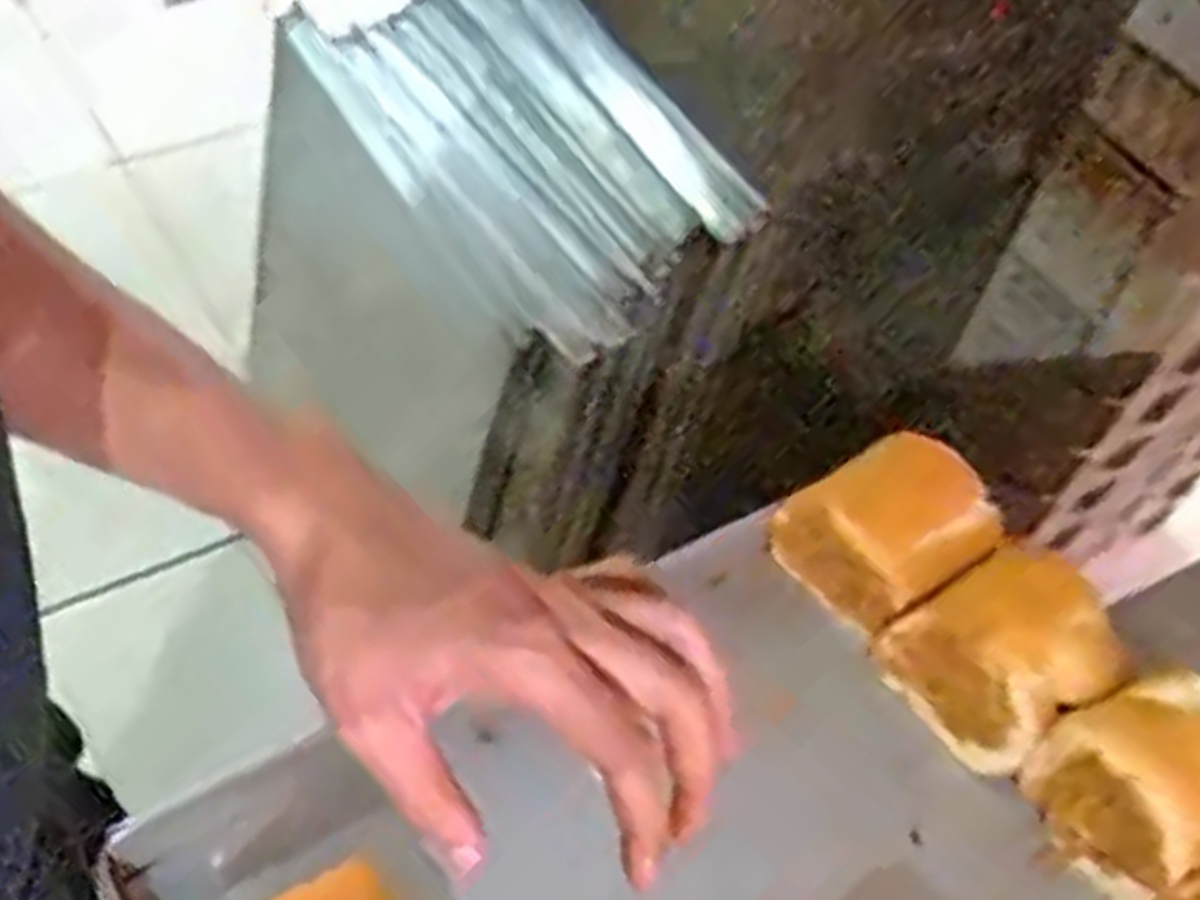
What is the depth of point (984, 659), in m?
0.561
